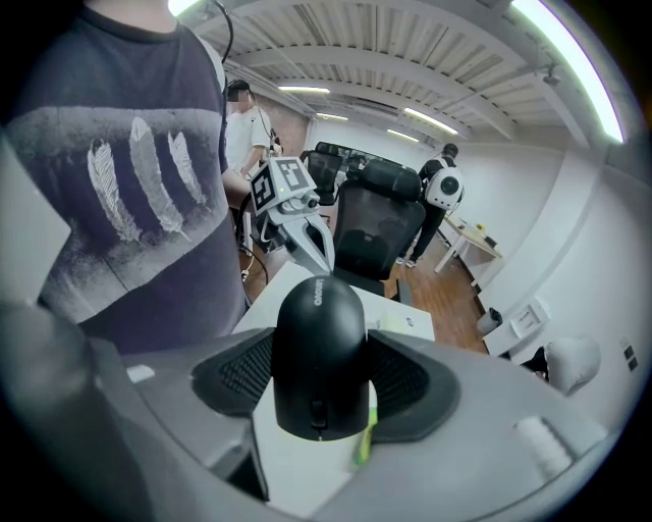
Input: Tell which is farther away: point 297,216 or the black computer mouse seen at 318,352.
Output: Point 297,216.
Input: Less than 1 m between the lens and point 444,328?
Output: No.
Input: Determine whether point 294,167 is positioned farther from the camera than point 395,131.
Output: No.
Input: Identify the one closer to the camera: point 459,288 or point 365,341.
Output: Point 365,341.
